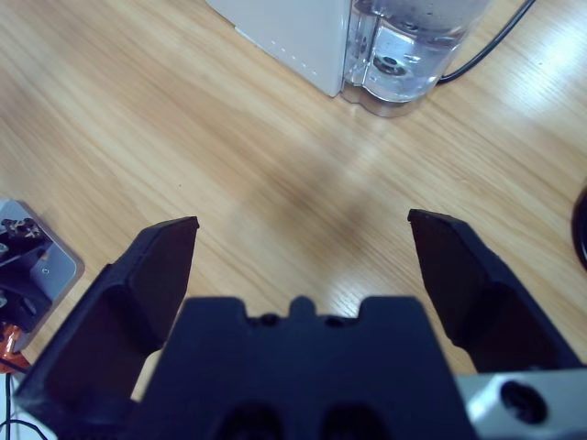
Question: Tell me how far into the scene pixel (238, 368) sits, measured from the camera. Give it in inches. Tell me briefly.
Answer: The depth of pixel (238, 368) is 1.8in.

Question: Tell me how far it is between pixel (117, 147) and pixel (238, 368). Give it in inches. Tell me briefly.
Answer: As the crow flies, pixel (117, 147) to pixel (238, 368) is 11.8in.

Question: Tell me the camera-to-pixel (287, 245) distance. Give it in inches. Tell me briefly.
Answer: The estimated depth of pixel (287, 245) from the camera is 9.7in.

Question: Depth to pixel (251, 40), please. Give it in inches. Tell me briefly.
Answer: Looking through the camera, pixel (251, 40) is about 10.5in away.

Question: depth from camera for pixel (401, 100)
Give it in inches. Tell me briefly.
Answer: From where the picture was taken, pixel (401, 100) is about 9.0in away.

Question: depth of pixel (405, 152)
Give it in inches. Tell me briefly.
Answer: Pixel (405, 152) appears at a camera distance of 9.7in.

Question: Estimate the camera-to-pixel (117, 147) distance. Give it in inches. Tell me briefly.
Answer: The camera sees pixel (117, 147) at a depth of 10.5in.

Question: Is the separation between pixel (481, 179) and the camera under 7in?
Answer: nope

